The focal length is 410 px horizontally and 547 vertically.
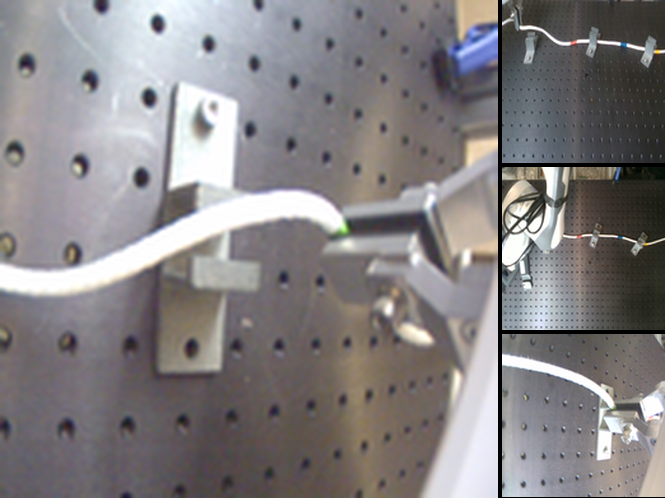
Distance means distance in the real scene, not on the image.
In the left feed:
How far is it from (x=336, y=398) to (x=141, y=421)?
112 mm

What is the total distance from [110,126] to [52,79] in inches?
1.03

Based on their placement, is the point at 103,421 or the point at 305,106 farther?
the point at 305,106

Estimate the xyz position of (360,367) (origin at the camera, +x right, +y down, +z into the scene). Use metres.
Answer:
(0.062, 0.051, 0.230)

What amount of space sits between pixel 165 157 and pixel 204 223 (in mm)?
61

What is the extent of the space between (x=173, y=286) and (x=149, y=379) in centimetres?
3.0

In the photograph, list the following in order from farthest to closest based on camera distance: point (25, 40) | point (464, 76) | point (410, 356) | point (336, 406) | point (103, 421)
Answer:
point (464, 76) → point (410, 356) → point (336, 406) → point (103, 421) → point (25, 40)

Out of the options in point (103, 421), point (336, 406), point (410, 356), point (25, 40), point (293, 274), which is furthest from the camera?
point (410, 356)

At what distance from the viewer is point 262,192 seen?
0.19m

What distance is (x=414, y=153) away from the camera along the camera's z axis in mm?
261

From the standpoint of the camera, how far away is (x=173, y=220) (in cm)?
15.6

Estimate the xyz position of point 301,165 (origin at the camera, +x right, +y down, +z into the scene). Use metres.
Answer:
(0.024, -0.032, 0.200)

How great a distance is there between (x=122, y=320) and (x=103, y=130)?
0.179 feet

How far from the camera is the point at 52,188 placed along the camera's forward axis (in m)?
0.13

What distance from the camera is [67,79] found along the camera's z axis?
0.13m

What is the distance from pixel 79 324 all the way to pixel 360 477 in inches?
7.16

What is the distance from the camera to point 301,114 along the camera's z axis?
20.0cm

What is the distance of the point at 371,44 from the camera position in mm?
233

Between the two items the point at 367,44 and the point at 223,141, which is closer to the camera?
the point at 223,141

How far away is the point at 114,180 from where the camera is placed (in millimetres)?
146

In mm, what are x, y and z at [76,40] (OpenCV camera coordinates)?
(-66, -59, 135)

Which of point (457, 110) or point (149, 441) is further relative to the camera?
point (457, 110)

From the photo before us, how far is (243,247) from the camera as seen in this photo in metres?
0.18
